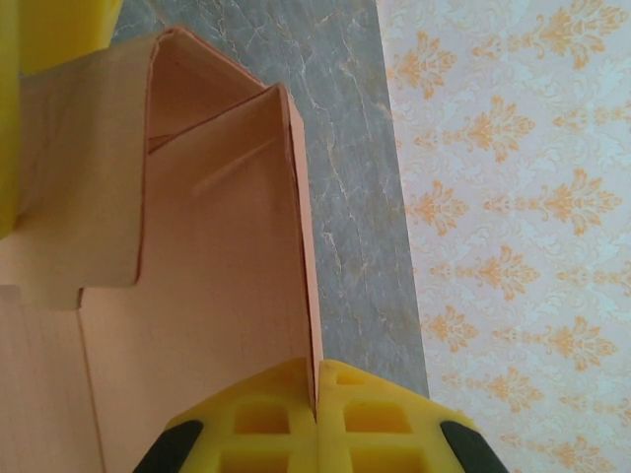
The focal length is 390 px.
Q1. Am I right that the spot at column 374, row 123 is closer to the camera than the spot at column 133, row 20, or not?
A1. nope

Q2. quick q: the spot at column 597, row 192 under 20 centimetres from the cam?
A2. nope

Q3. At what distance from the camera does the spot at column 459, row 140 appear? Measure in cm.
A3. about 37.4 centimetres

